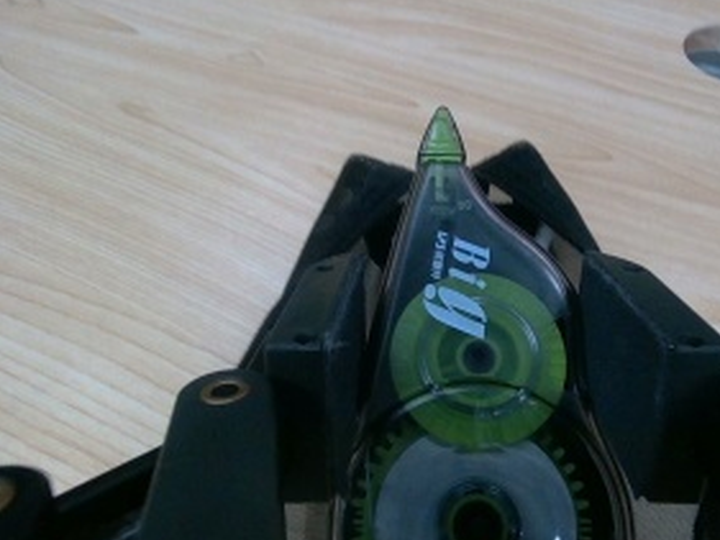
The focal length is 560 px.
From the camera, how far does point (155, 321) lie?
228mm

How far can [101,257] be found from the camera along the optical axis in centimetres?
24.9

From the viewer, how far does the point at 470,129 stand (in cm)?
26.8

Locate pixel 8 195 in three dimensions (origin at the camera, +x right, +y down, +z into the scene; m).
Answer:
(-0.162, -0.034, 0.275)

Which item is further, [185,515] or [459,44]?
[459,44]

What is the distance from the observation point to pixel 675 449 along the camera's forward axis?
0.070 m

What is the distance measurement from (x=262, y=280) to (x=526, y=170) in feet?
0.385

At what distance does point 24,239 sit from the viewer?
0.259 m

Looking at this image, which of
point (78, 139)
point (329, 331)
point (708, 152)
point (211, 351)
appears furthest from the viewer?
point (78, 139)

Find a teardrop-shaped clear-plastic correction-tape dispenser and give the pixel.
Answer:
(470, 390)

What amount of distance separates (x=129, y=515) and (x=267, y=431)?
0.066 feet

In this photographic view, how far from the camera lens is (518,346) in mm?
84

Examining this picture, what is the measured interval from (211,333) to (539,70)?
0.211 metres

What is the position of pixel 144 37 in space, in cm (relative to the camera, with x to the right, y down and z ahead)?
(-12.3, -13.5, 33.6)

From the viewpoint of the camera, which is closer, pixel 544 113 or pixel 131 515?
pixel 131 515

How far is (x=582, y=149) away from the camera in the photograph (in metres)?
0.254

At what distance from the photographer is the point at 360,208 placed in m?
0.165
